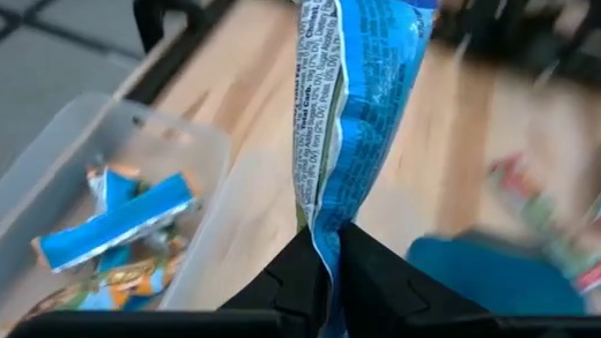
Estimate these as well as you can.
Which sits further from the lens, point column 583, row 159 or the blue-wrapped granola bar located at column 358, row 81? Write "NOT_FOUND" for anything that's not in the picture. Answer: point column 583, row 159
